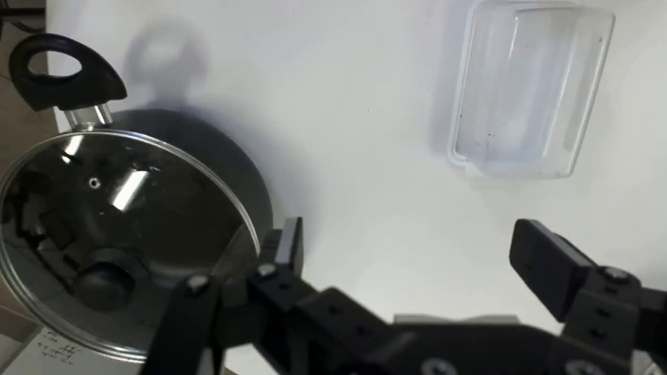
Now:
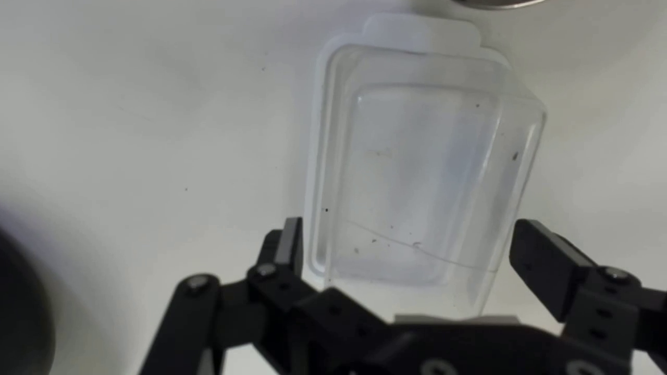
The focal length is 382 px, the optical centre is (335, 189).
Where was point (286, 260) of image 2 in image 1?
on the gripper
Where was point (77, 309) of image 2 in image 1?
[279, 209]
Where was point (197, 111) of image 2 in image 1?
[382, 55]
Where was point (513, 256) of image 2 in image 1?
on the gripper
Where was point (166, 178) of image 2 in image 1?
[355, 103]
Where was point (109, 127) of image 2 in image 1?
[325, 71]
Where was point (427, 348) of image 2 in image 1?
on the gripper
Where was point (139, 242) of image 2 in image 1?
[331, 152]
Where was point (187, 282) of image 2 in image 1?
on the gripper
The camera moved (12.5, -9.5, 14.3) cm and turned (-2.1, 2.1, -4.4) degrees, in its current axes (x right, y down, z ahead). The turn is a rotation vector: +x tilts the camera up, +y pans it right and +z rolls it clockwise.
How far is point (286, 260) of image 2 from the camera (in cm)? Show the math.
Match in image 1: it moves with the camera, so can't triangulate
Depth ≈ 12.3 cm
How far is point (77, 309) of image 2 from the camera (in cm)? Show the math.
Match in image 1: (279, 209)
Lens distortion: small
Without the rotation = (279, 209) rotated by (2.1, -2.1, 4.4) degrees = (264, 190)
Shift in x = 264 - 77 = 187 px
Pixels from centre = 264 - 335 = -71 px
Depth = (focal length * move right - pixels from centre * move ahead) / shift = (382 * 12.5 - (-71) * 14.3) / 187 = (4775 - (-1015.3)) / 187 = 5790.3 / 187 = 31.0 cm
